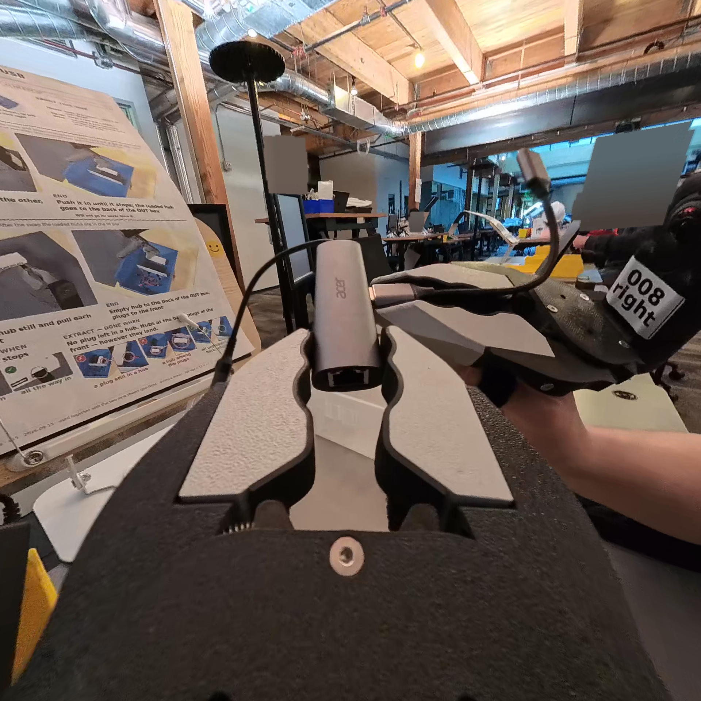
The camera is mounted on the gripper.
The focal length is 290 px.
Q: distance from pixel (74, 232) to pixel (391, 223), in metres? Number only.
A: 5.10
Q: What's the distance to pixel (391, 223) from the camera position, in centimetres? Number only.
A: 490
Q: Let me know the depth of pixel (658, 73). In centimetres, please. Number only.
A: 383
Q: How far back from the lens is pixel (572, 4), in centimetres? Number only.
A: 311
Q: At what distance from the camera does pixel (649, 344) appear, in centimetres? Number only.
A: 17
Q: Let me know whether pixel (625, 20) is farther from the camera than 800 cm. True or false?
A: false
